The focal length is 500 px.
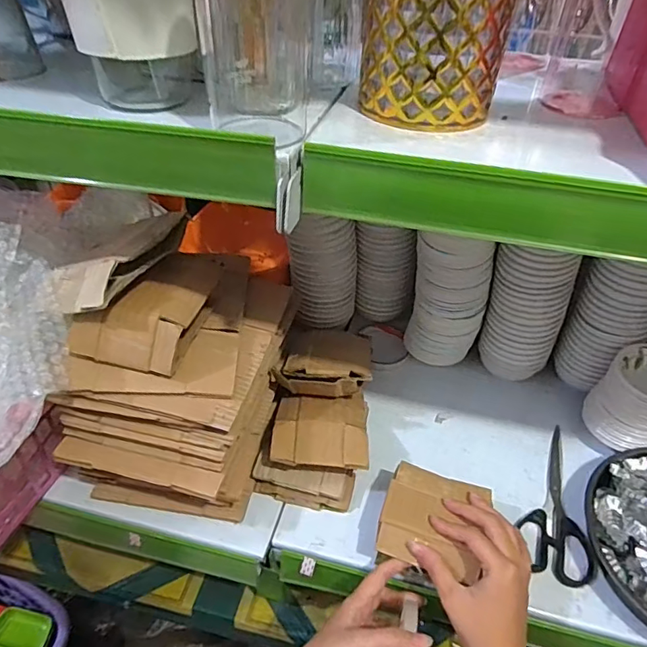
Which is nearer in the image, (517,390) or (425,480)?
(425,480)

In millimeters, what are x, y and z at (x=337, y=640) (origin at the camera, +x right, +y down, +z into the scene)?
(11, 247, 371)

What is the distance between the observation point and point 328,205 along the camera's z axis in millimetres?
348

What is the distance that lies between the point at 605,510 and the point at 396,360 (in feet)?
0.97

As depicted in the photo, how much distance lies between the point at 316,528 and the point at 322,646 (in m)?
0.13

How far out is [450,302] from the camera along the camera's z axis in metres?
0.60

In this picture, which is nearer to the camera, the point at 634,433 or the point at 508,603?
the point at 508,603

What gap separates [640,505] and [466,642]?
0.793 ft

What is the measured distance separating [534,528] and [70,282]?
0.51 metres

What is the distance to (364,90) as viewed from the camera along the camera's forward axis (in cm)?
37.1

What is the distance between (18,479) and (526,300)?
1.863ft

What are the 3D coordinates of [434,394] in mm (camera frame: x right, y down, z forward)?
(146, 96, 643)

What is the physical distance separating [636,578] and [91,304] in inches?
21.76

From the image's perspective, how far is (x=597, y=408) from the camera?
57.1 cm

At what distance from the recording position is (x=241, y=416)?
45.0cm

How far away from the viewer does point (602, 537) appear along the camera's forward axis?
0.48m

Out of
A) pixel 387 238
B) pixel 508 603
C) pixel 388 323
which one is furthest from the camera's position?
pixel 388 323

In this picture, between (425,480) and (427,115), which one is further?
(425,480)

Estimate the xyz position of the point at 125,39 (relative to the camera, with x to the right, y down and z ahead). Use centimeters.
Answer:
(-12.8, -18.3, 33.6)

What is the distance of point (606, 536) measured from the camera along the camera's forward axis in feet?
1.56

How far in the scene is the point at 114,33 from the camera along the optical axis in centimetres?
33.3

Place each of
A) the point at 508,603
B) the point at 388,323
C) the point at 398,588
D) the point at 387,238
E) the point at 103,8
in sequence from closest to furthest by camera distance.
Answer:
the point at 103,8 < the point at 508,603 < the point at 398,588 < the point at 387,238 < the point at 388,323

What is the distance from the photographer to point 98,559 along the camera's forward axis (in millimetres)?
610
